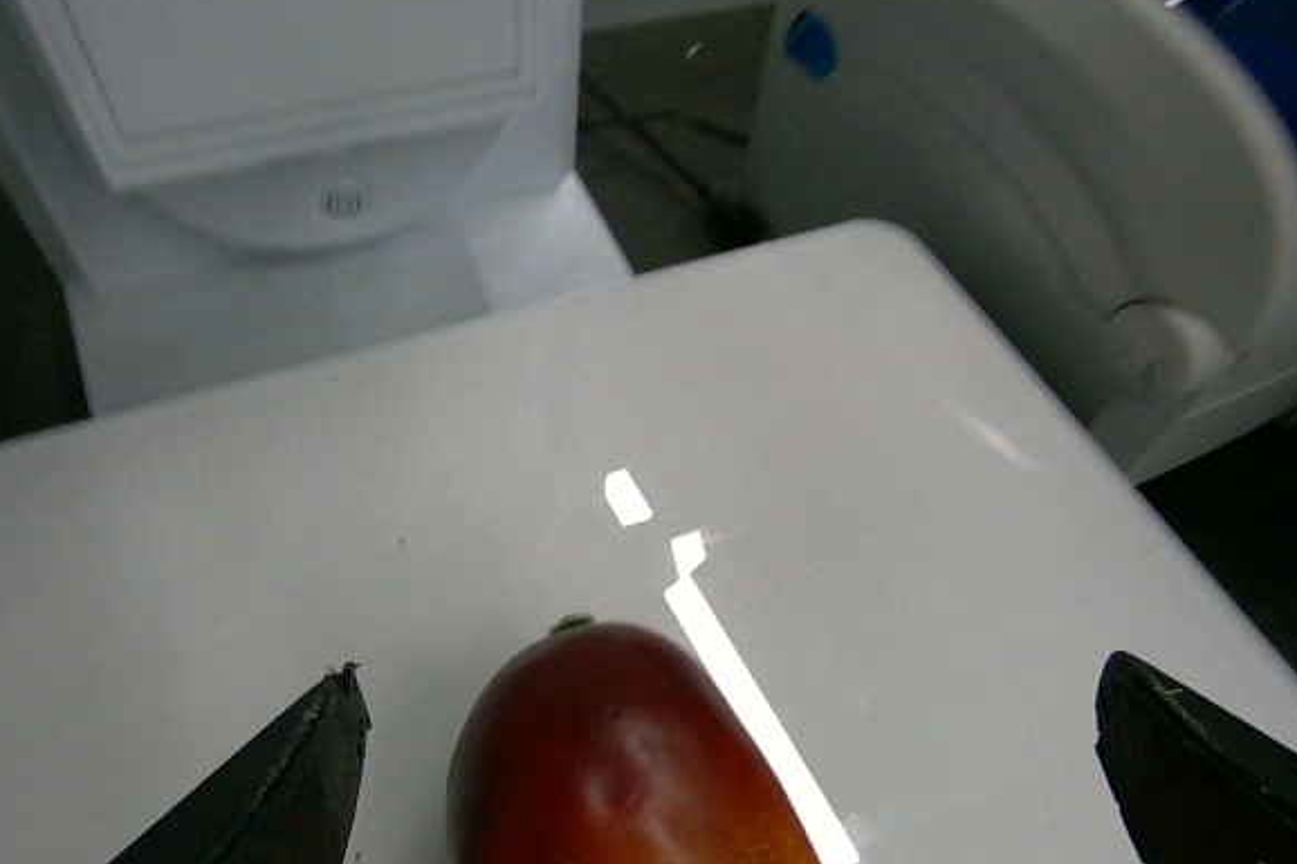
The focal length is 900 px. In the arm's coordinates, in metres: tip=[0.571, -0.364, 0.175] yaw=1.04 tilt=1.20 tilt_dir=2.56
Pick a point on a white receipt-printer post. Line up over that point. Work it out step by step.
White receipt-printer post: pixel (292, 113)
Spot straight below the gripper: (672, 834)
Offset right in the picture ≈ -0.100 m
Offset up in the picture ≈ 0.196 m
Picture right, in the arm's axes = (cos(yaw), sin(yaw)) = (cos(1.04), sin(1.04)) = (0.506, 0.862)
Picture up, in the arm's axes = (-sin(yaw), cos(yaw)) = (-0.862, 0.506)
Move = offset right · picture right + offset up · picture up = -0.100 · (0.506, 0.862) + 0.196 · (-0.862, 0.506) = (-0.220, 0.013) m
Goal = tip + move = (0.571, -0.364) + (-0.220, 0.013) = (0.351, -0.351) m
Length of the move = √((-0.220)² + 0.013²) = 0.220 m
Lined up already (within 0.02 m)? 0.220 ≥ 0.02, so no
